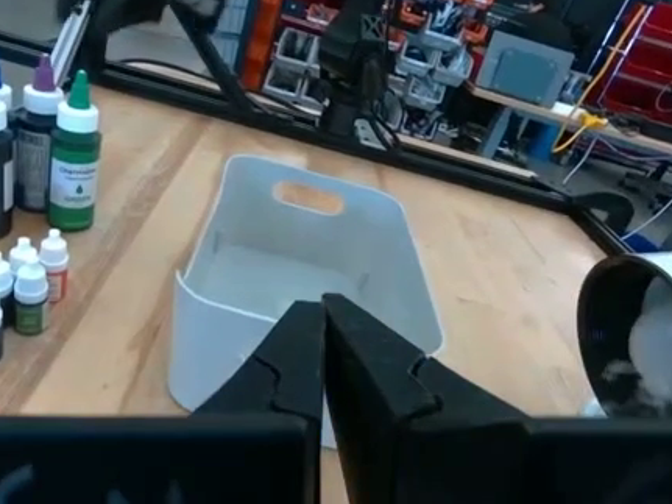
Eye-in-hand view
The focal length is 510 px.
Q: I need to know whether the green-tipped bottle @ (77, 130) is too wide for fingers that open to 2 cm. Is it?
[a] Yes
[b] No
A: a
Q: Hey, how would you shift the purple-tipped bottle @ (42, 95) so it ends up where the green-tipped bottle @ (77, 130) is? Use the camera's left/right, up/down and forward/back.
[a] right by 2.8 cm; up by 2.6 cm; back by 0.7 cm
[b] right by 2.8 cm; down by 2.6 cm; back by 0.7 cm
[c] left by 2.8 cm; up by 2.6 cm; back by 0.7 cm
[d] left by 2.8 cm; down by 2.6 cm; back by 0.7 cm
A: b
